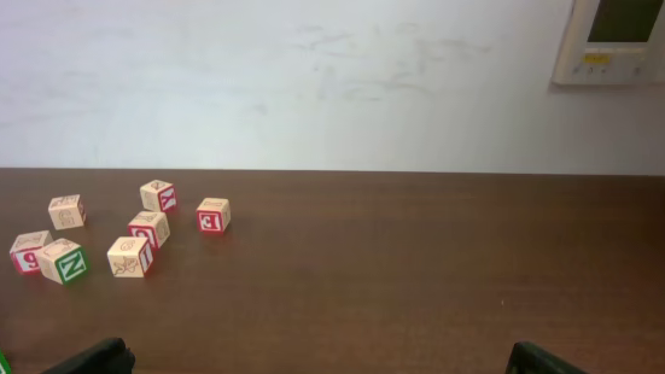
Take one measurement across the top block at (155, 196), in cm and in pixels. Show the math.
Real span ≈ 4.1 cm
Edges: (141, 196), (175, 196)
Apparent span = 175 - 141 = 34 px
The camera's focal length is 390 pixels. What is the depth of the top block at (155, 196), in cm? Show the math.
Distance from the camera = focal length * real span / apparent span = 390 * 4.1 / 34 = 47.0 cm
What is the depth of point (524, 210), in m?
0.520
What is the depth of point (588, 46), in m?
0.516
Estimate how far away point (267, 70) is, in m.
0.555
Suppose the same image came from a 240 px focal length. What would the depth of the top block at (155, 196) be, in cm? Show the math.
Distance from the camera = focal length * real span / apparent span = 240 * 4.1 / 34 = 28.9 cm
